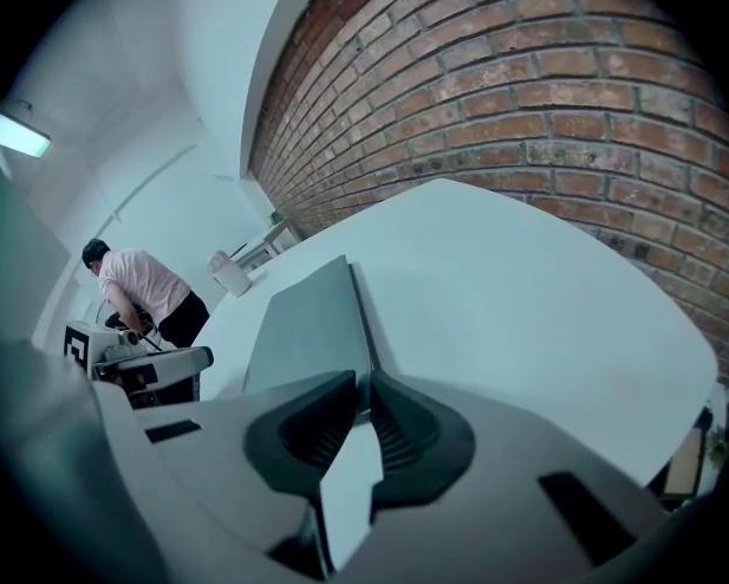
> need distance the notebook at pixel 305,331 to point 444,271
Round it.
6 inches
> How far from the camera would you say the notebook at pixel 305,331 is? Round it.
7 inches
> Which of point 444,271 and point 444,234 is at the greater distance from the camera?
point 444,234
